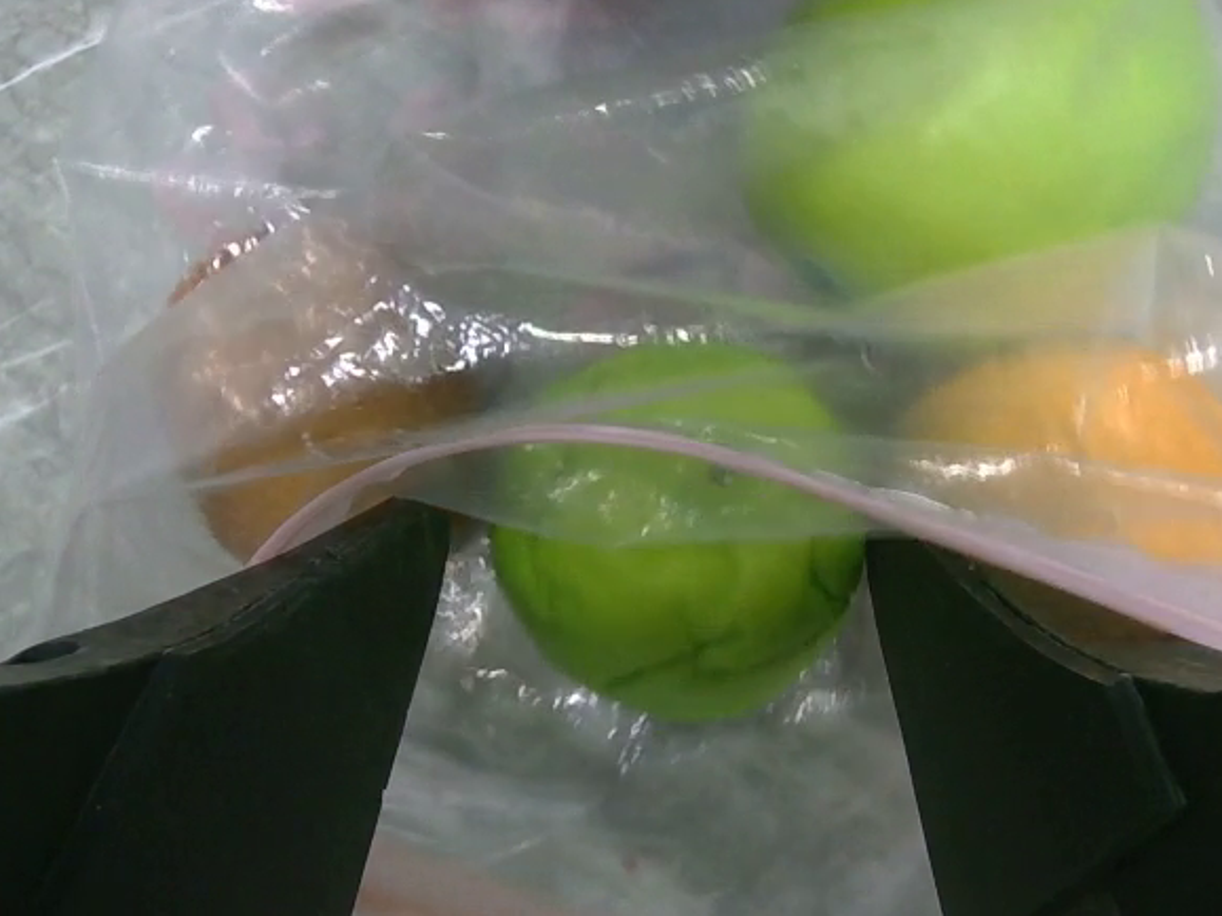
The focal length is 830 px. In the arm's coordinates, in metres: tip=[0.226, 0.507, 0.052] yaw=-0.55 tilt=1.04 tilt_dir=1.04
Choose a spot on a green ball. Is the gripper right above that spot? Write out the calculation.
Green ball: at (686, 630)
Going straight down, the gripper lands at: (651, 508)
Offset right in the image ≈ 0.007 m
Offset up in the image ≈ -0.021 m
Image right, in the arm's axes = (cos(yaw), sin(yaw)) = (cos(-0.55), sin(-0.55)) = (0.853, -0.523)
Image up, in the arm's axes = (-sin(yaw), cos(yaw)) = (0.523, 0.853)
Move = offset right · image right + offset up · image up = 0.007 · (0.853, -0.523) + (-0.021) · (0.523, 0.853) = (-0.005, -0.022) m
New position = tip + move = (0.226, 0.507) + (-0.005, -0.022) = (0.221, 0.485) m
Length of the move = √((-0.005)² + (-0.022)²) = 0.023 m
Lined up (within 0.02 m)? 0.023 ≥ 0.02, so no
